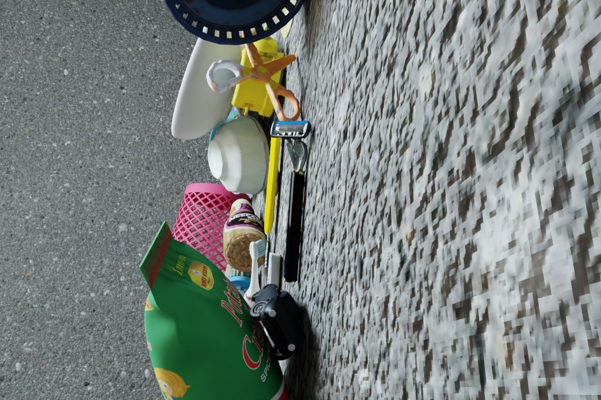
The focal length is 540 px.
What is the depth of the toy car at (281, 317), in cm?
44.7
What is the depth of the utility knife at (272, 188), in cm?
65.0
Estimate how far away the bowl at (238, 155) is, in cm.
77.5
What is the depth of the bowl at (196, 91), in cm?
75.9
